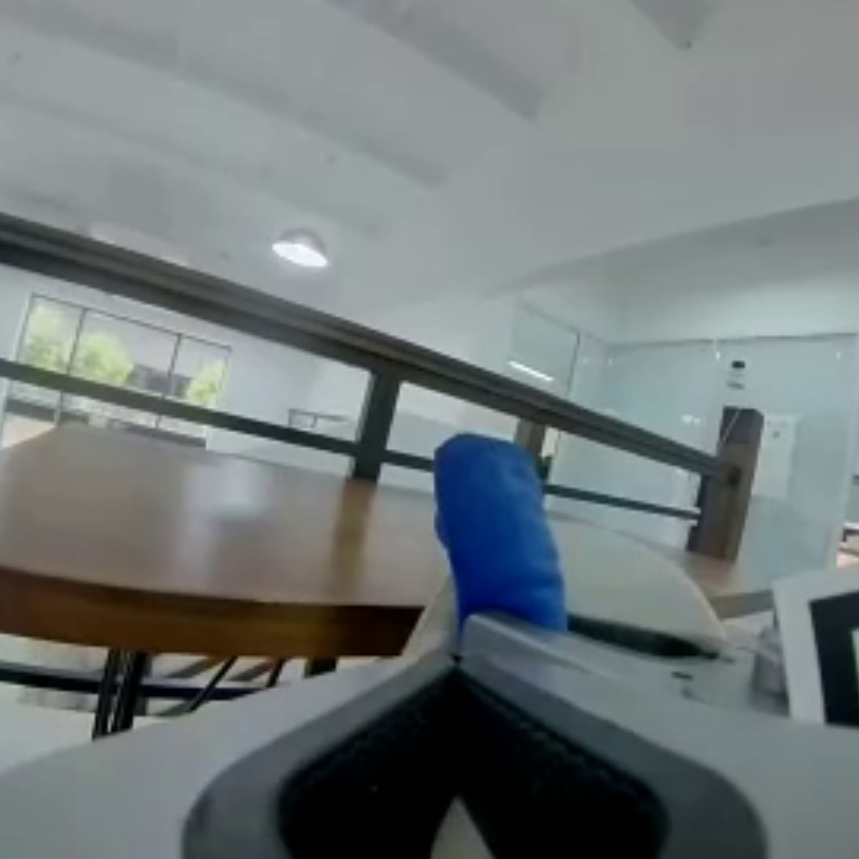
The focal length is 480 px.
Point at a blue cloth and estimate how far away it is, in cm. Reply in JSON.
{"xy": [499, 543], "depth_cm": 19.1}
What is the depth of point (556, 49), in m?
2.76
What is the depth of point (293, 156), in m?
4.36
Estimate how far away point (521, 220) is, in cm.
333.5
